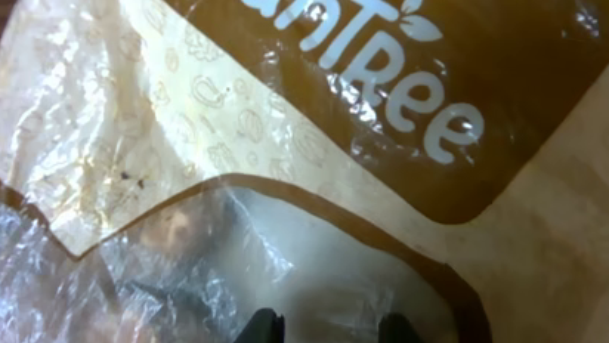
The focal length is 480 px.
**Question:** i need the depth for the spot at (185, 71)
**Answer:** The spot at (185, 71) sits about 11.3 centimetres away.

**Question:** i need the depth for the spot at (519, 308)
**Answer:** The spot at (519, 308) sits about 8.2 centimetres away.

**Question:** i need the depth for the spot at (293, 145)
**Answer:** The spot at (293, 145) sits about 10.0 centimetres away.

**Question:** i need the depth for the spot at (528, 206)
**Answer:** The spot at (528, 206) sits about 8.1 centimetres away.

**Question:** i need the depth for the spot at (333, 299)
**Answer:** The spot at (333, 299) sits about 9.9 centimetres away.

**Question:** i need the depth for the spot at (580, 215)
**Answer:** The spot at (580, 215) sits about 7.6 centimetres away.

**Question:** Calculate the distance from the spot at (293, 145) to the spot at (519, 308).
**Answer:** I'd say 5.3 centimetres.

